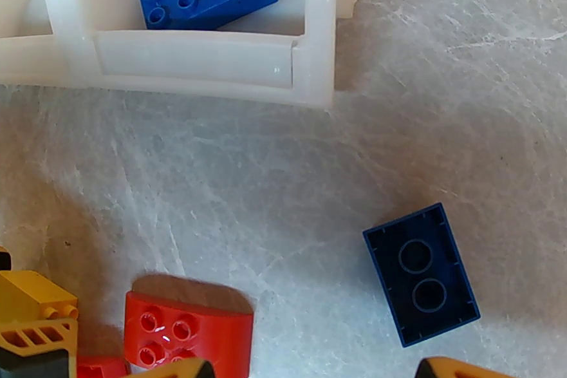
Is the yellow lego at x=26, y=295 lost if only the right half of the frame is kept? Yes
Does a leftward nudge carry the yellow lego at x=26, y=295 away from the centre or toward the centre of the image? Away from the centre
